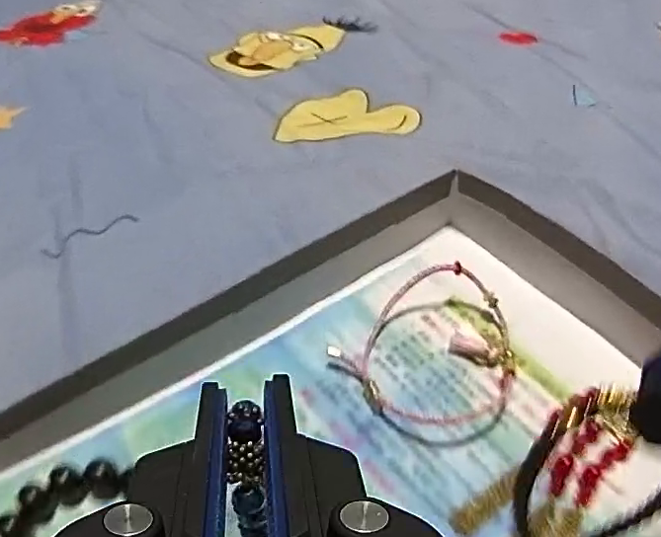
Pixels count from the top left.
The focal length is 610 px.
> the depth at point (375, 512)? Reply in plain English.
Along the camera's viewing axis, point (375, 512) is 8.2 cm out.
> Which one is less deep in the scene, point (457, 496) or point (95, 330)? Reply in plain English.
Between point (95, 330) and point (457, 496), the nearer to the camera turns out to be point (457, 496).
> Given 20 cm, is point (599, 64) nearer the camera than that? Return a boolean.
false
> Roughly how far is point (126, 177) from point (375, 512) in the actual scene? Reply in plain English.
From point (126, 177) to point (375, 512) it is 32.0 cm.
> Distance from camera: which is greater, point (319, 303) or point (126, 177)? Reply in plain English.
Of point (319, 303) and point (126, 177), the camera is farther from point (126, 177).
> What distance separates point (313, 469) from the camera? Reply in plain English.
The range from the camera to point (313, 469) is 9.4 cm.
> Point (457, 496) from point (313, 469), distance? Reply in plain English.
The segment joining point (457, 496) and point (313, 469) has a length of 13.9 cm.
